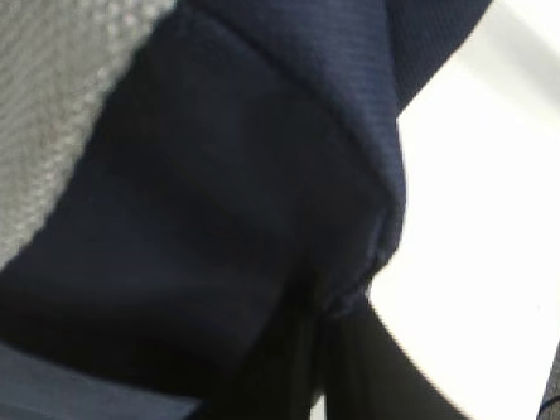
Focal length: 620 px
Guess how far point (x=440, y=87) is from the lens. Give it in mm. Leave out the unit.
425
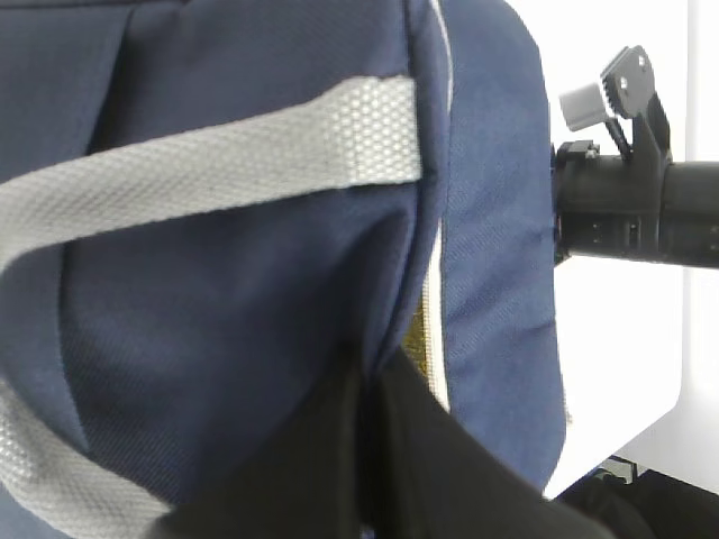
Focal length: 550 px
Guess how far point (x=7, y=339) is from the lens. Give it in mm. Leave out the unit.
121
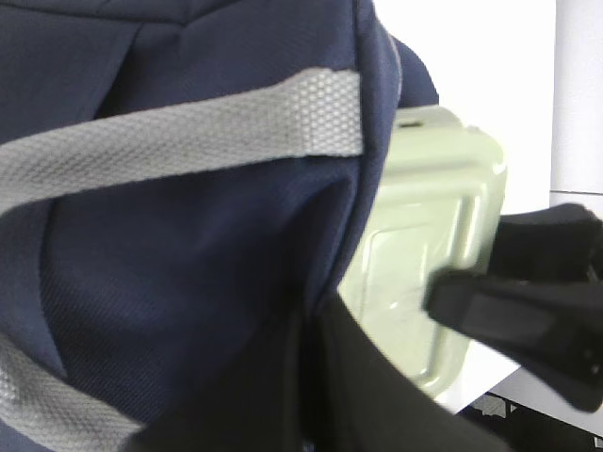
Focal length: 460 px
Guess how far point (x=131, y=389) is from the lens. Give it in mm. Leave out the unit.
110
